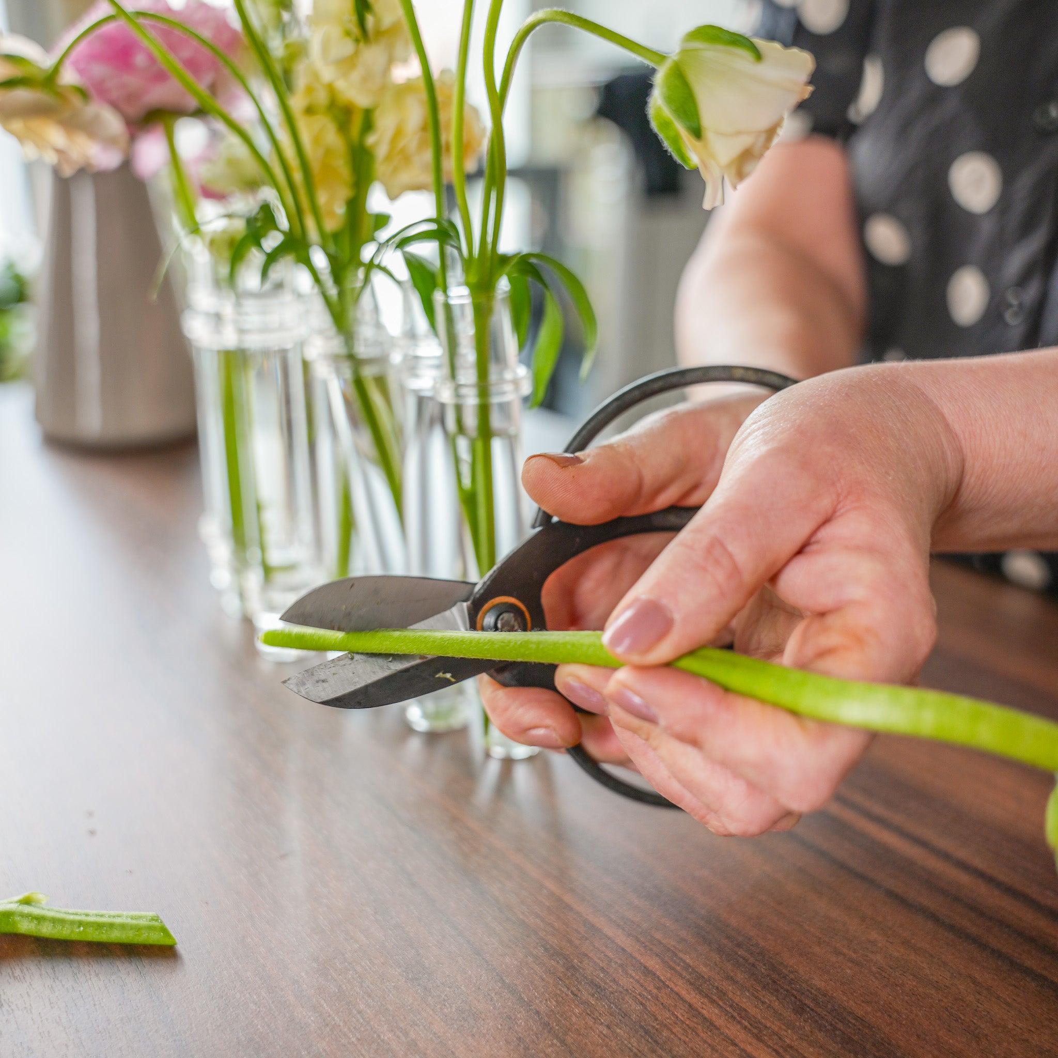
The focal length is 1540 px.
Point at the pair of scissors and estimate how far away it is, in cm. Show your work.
Position in the image: (486, 598)
Opposite edges: (325, 703), (786, 378)
Apparent size = sqrt((786 - 325)^2 + (703 - 378)^2) = 564 px
Physical size ≈ 17.8 cm
Depth = focal length * physical size / apparent size = 1540 * 17.8 / 564 = 48.6 cm
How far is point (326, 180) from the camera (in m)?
0.55
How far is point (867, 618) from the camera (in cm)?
40.7
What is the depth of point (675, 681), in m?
0.41
